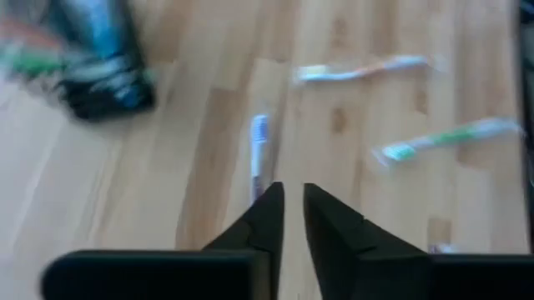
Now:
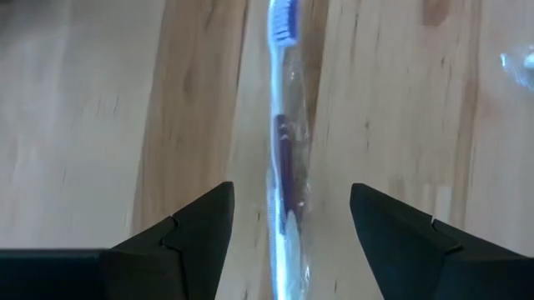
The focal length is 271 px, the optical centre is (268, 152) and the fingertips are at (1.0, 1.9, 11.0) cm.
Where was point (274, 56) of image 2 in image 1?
[254, 148]
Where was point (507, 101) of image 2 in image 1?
[378, 173]
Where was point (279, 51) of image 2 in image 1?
[257, 145]
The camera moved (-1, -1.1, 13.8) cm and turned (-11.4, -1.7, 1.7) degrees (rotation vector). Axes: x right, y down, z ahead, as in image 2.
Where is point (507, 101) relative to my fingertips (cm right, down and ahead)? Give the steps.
Match in image 1: (378, 173)
Lens distortion: small
Corrected for the turn = (378, 173) rotated by (11.4, 1.7, -1.7) degrees = (388, 115)
Disparity in x = 388 - 507 = -119 px
Pixels from centre = 388 - 268 = 120 px
Depth = (focal length * move right - pixels from centre * move ahead) / disparity = (271 * (-1) - 120 * 13.8) / (-119) = (-271 - 1656) / (-119) = -1927 / (-119) = 16.2 cm
Right of the camera ≈ 14.5 cm
Down from the camera ≈ -3.1 cm
Offset = (right, down, depth) - fingertips = (14.5, -3.1, 16.2) - (1.0, 1.9, 11.0) = (13.5, -5.0, 5.2) cm
Is that point where the fingertips would close? no
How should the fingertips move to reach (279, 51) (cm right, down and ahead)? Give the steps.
Match in image 1: (257, 145)
Lens distortion: small
Corrected for the turn = (257, 145) rotated by (11.4, 1.7, -1.7) degrees = (264, 90)
Disparity in y = 90 - 51 = 39 px
Pixels from centre = 90 - 152 = -62 px
Depth = (focal length * move down - pixels from centre * move ahead) / disparity = (271 * (-1.1) - (-62) * 13.8) / 39 = (-298.1 - (-855.6)) / 39 = 557.5 / 39 = 14.3 cm
Right of the camera = (x - centre x) * depth / focal length = (279 - 268) * 14.3 / 271 = 0.6 cm
Down from the camera = (y - centre y) * depth / focal length = (51 - 152) * 14.3 / 271 = -5.3 cm
Offset = (right, down, depth) - fingertips = (0.6, -5.3, 14.3) - (1.0, 1.9, 11.0) = (-0.4, -7.2, 3.3) cm
Is that point where the fingertips would close? no
